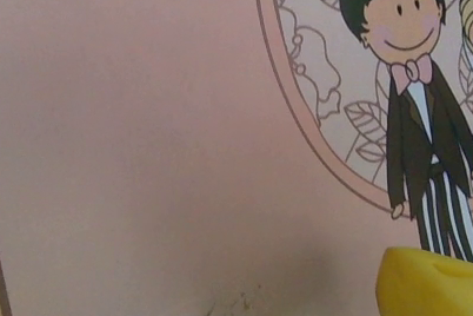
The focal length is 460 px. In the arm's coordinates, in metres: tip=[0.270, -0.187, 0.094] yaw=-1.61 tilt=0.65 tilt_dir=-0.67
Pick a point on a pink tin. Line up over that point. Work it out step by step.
Pink tin: pixel (98, 53)
Spot straight below the gripper: (188, 272)
Offset right in the picture ≈ -0.021 m
Offset up in the picture ≈ 0.042 m
Picture right, in the arm's axes = (cos(yaw), sin(yaw)) = (cos(-1.61), sin(-1.61)) = (-0.039, -0.999)
Picture up, in the arm's axes = (-sin(yaw), cos(yaw)) = (0.999, -0.039)
Move = offset right × picture right + offset up × picture up = -0.021 × (-0.039, -0.999) + 0.042 × (0.999, -0.039) = (0.043, 0.019) m
New position = tip + move = (0.270, -0.187) + (0.043, 0.019) = (0.313, -0.168) m
Distance to move = √(0.043² + 0.019²) = 0.047 m
Already lined up (within 0.02 m)? 0.047 ≥ 0.02, so no
